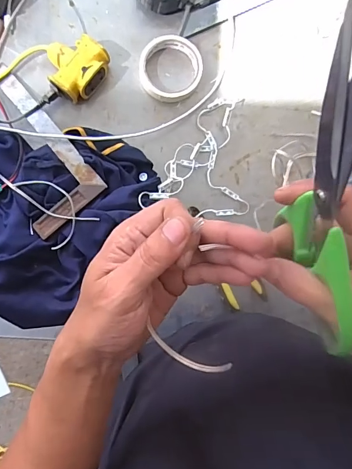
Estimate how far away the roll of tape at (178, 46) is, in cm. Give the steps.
Opposite edges: (170, 34), (170, 103)
True span ≈ 10.1 cm
Span in pixels = 103 − 34 = 69 px
Focal length ≈ 380 px
Depth = focal length × true span / span in pixels = 380 × 10.1 / 69 = 55.6 cm
